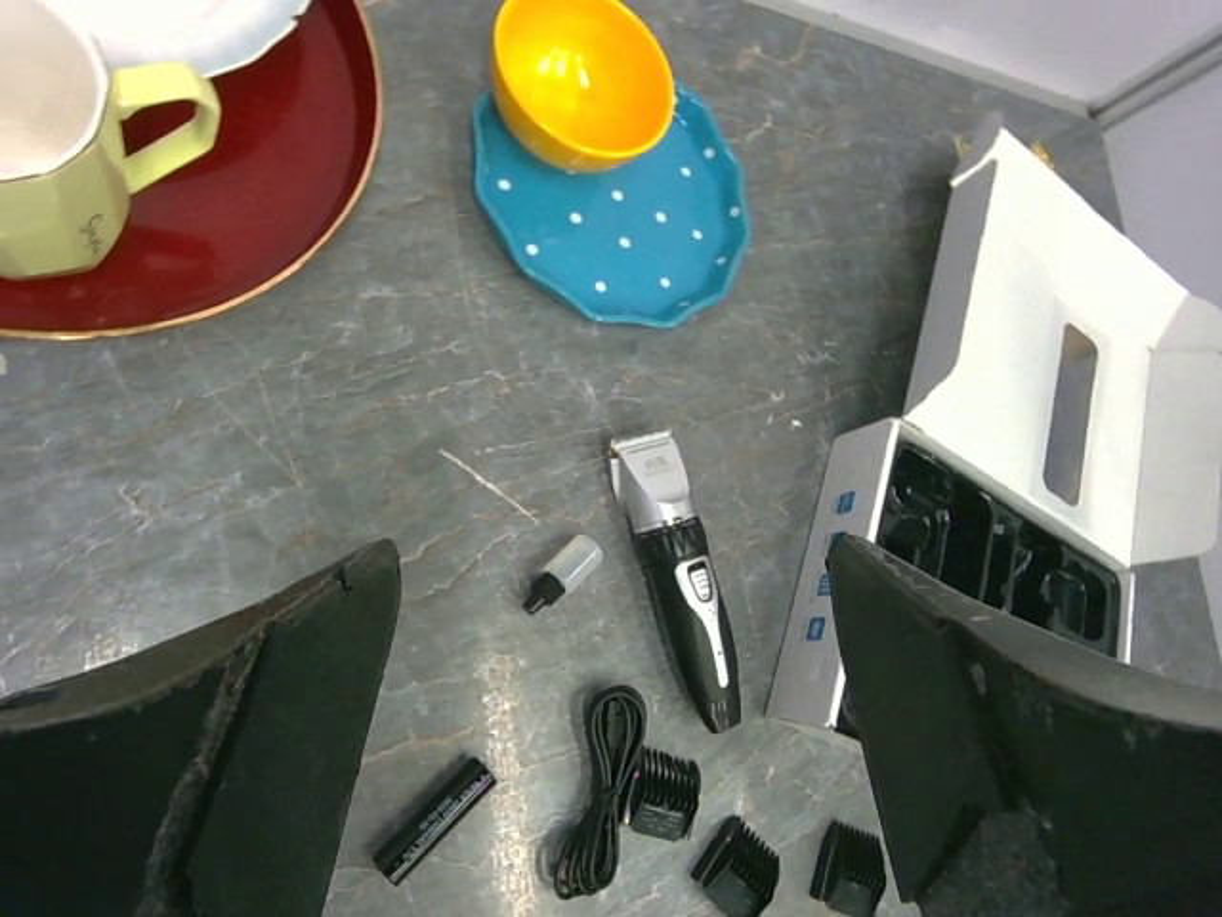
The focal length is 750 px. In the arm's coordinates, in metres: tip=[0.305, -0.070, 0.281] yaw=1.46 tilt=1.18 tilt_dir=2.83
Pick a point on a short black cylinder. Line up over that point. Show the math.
Short black cylinder: at (434, 818)
Where the gripper would land: (392, 619)
Offset right in the image ≈ 0.026 m
Offset up in the image ≈ -0.096 m
Image right, in the arm's axes = (cos(yaw), sin(yaw)) = (cos(1.46), sin(1.46)) = (0.111, 0.994)
Image up, in the arm's axes = (-sin(yaw), cos(yaw)) = (-0.994, 0.111)
Move = offset right * image right + offset up * image up = 0.026 * (0.111, 0.994) + (-0.096) * (-0.994, 0.111) = (0.098, 0.015) m
New position = tip + move = (0.305, -0.070) + (0.098, 0.015) = (0.403, -0.055) m
Length of the move = sqrt(0.098^2 + 0.015^2) = 0.099 m
Lined up already (within 0.02 m)? 0.099 >= 0.02, so no
